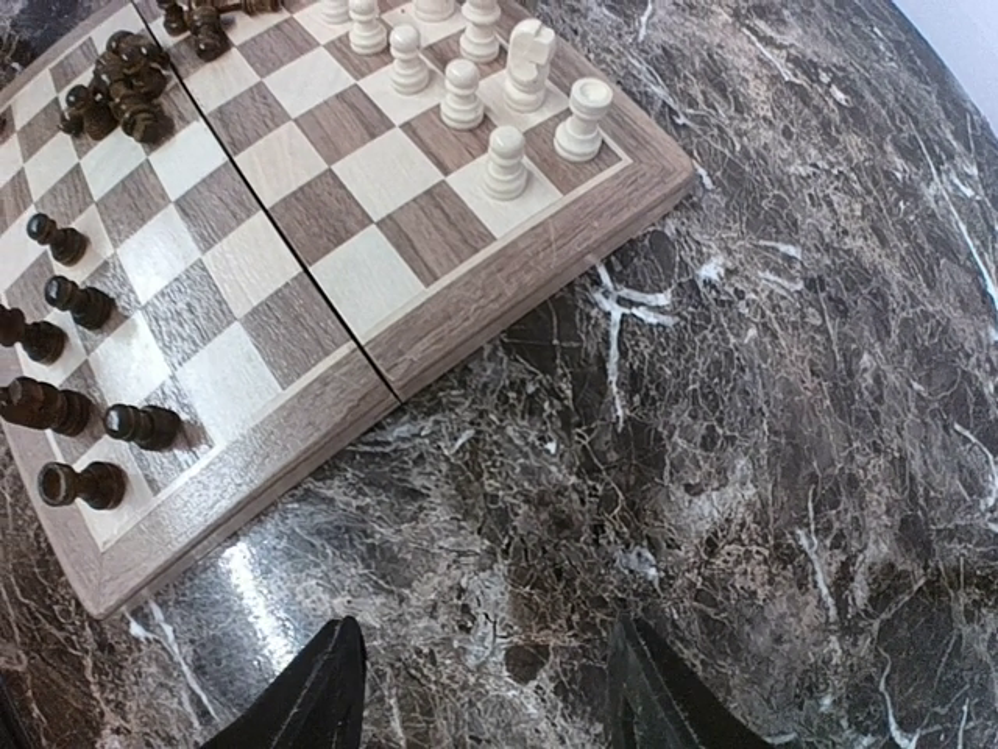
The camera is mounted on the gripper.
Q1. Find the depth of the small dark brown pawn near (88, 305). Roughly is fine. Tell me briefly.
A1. Along the camera's viewing axis, the small dark brown pawn near (88, 305) is 16 cm out.

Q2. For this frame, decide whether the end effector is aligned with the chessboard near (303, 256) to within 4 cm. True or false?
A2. false

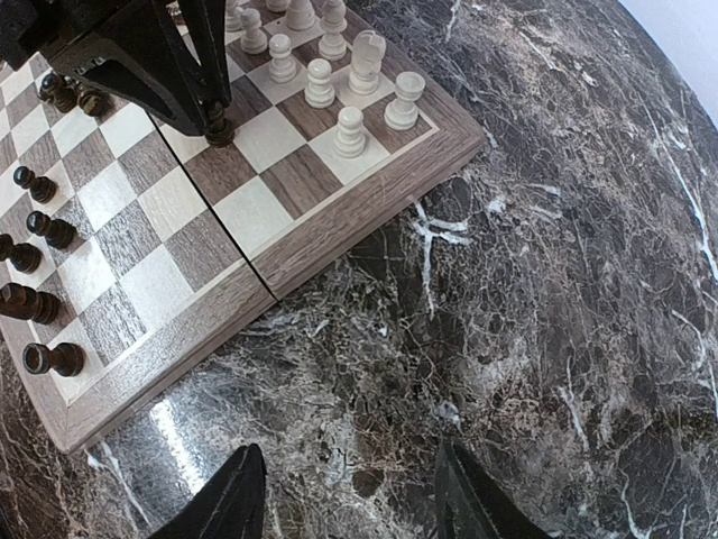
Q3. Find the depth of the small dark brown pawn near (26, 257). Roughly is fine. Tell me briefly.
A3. Along the camera's viewing axis, the small dark brown pawn near (26, 257) is 15 cm out.

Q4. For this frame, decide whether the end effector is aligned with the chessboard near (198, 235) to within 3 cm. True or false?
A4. false

